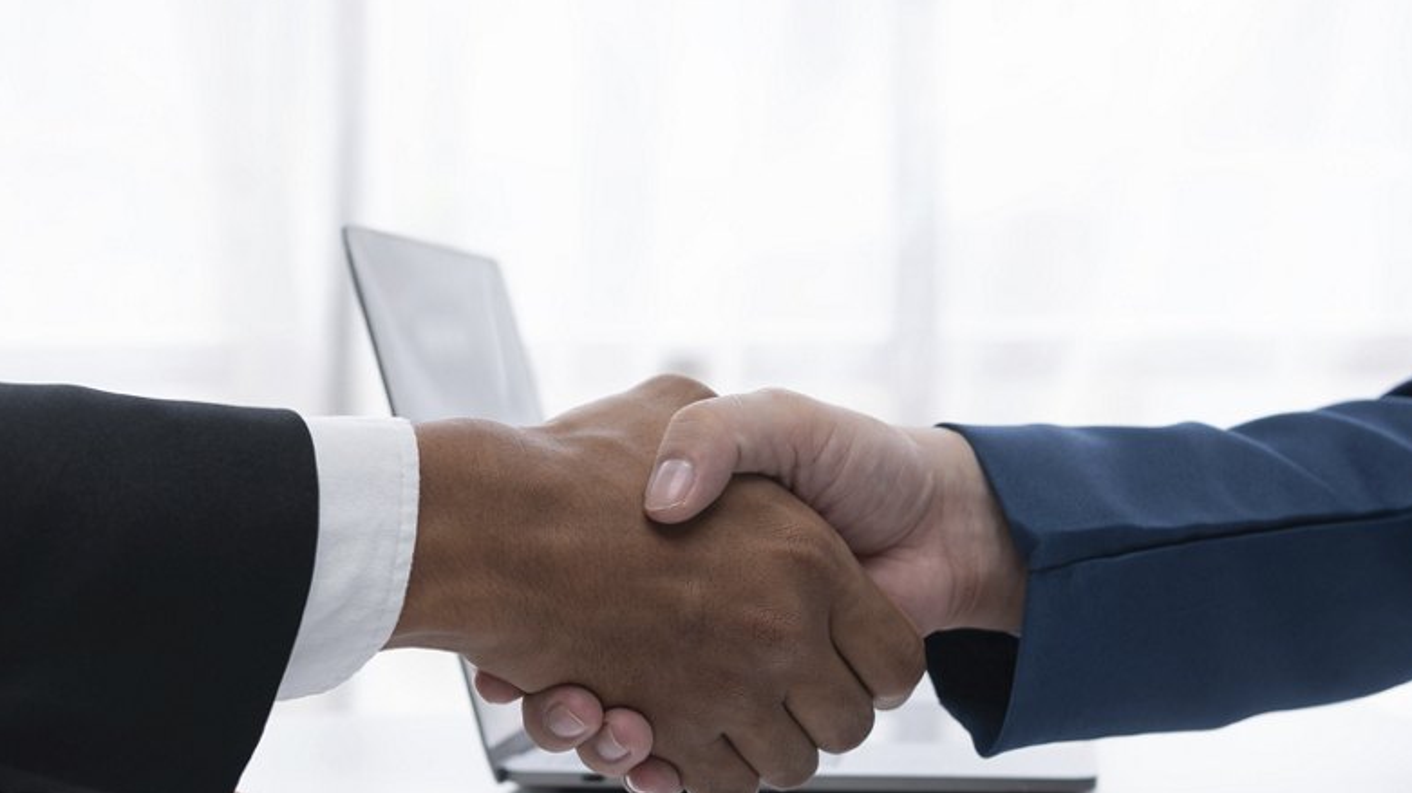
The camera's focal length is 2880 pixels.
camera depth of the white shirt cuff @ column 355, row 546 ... 71.0cm
